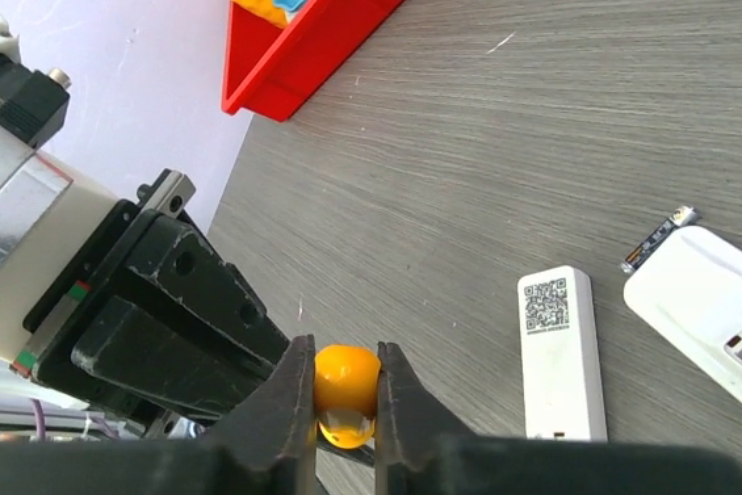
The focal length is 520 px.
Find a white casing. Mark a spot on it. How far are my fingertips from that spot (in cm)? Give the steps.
Where the fingertips would meet: pixel (348, 345), depth: about 14.9 cm
White casing: pixel (561, 369), depth: about 26.4 cm
Ahead = object depth - fingertip depth = 26.4 - 14.9 = 11.5 cm
Right of the fingertips: about 10.8 cm
Down from the fingertips: about 2.7 cm
Straight-line distance = sqrt(ahead^2 + right^2 + down^2) = sqrt(11.5^2 + 10.8^2 + 2.7^2) = 16.0 cm
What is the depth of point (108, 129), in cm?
70.5
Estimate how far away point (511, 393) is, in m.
0.31
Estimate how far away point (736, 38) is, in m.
0.26
